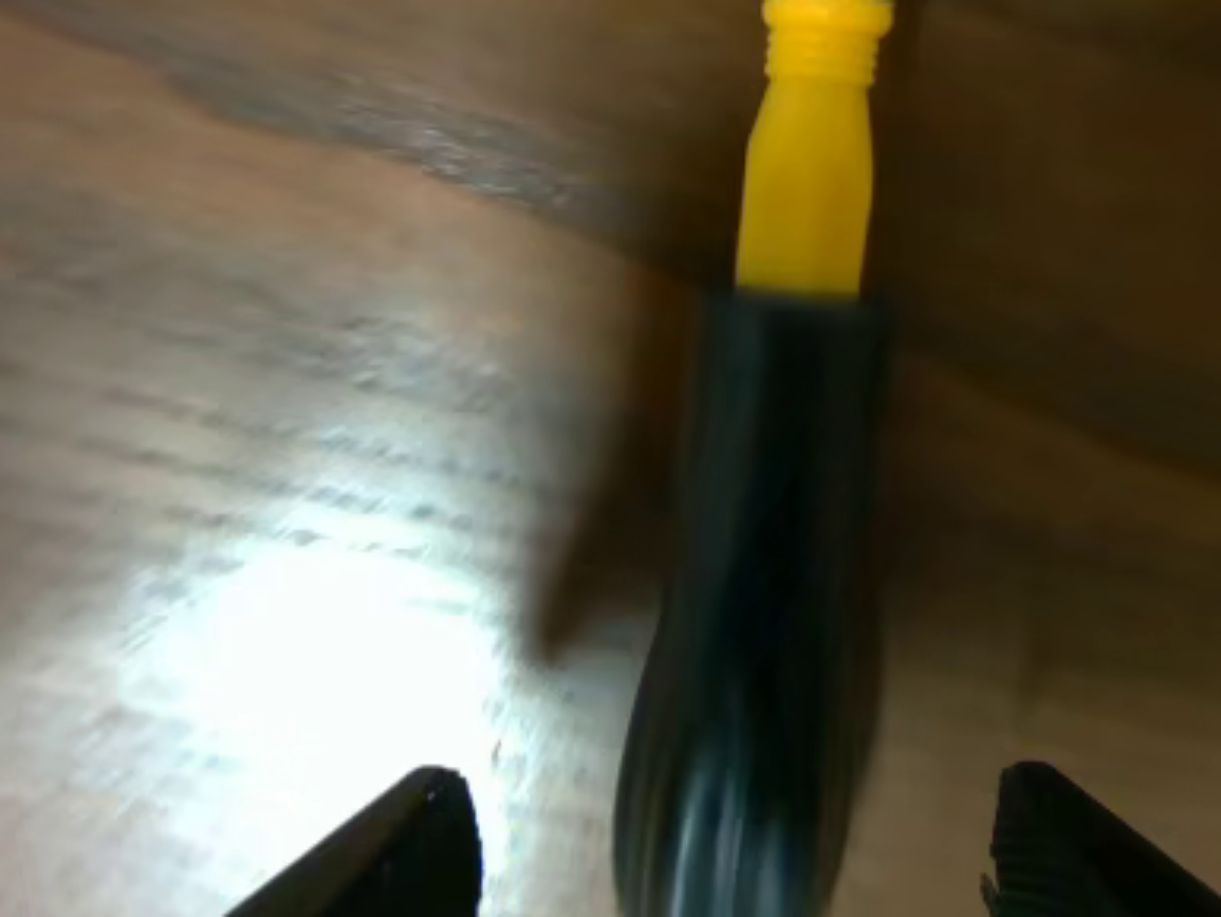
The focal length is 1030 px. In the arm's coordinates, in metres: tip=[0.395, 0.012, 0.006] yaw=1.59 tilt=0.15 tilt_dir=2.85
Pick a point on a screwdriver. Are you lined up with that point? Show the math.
Screwdriver: pixel (743, 756)
Where the gripper would land: (714, 849)
Error right in the picture ≈ 0.003 m
Error up in the picture ≈ 0.010 m
Picture right, in the arm's axes = (cos(yaw), sin(yaw)) = (cos(1.59), sin(1.59)) = (-0.019, 1.000)
Picture up, in the arm's axes = (-sin(yaw), cos(yaw)) = (-1.000, -0.019)
Move = error right · picture right + error up · picture up = 0.003 · (-0.019, 1.000) + 0.010 · (-1.000, -0.019) = (-0.010, 0.003) m
Target = tip + move = (0.395, 0.012) + (-0.010, 0.003) = (0.385, 0.015) m
Distance to move = √((-0.010)² + 0.003²) = 0.010 m
Lined up (within 0.02 m)? 0.010 < 0.02, so yes
